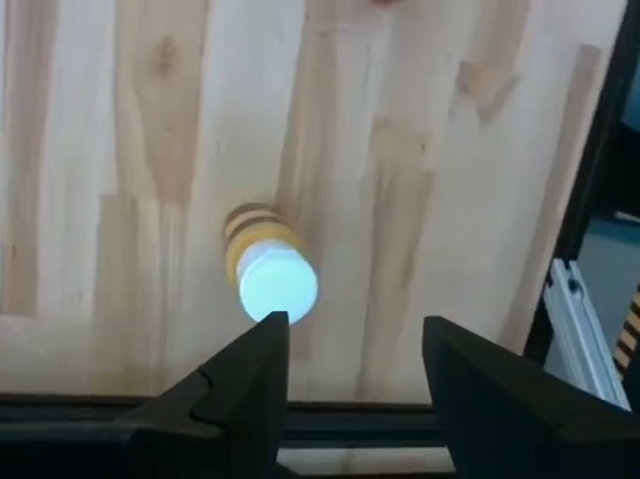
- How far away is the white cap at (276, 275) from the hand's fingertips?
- Distance is 1.9 inches.
